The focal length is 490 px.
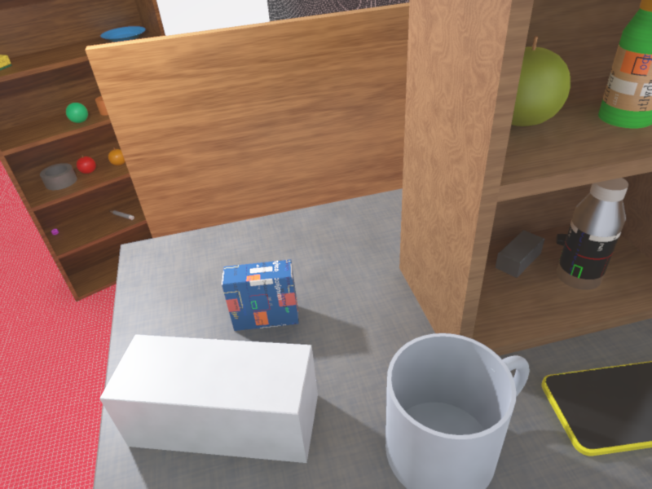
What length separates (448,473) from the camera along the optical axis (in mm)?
349

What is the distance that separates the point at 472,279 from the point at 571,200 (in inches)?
10.70

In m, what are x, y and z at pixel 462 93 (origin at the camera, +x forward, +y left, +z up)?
(0.352, -0.098, 0.109)

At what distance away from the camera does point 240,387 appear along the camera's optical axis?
388mm

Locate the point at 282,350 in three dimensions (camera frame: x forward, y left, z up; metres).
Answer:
(0.414, 0.037, -0.090)

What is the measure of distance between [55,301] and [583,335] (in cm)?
196.3

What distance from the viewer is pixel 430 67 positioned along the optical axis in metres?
0.396

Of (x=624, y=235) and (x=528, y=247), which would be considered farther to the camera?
(x=624, y=235)

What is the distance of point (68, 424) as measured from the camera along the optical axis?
149.9 cm

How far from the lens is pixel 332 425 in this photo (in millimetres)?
437

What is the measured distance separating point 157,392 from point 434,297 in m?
0.272

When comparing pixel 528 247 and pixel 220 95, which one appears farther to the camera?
pixel 220 95

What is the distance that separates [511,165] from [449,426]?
0.745ft

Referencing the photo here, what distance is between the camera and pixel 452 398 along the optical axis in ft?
1.429

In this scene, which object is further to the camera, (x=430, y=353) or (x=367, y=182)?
(x=367, y=182)

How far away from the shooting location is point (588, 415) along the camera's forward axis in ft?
1.380

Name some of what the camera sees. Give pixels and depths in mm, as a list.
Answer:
- block [519,253]: 547 mm
- box [215,397]: 382 mm
- bottle [593,235]: 487 mm

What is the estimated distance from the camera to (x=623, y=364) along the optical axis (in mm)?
468
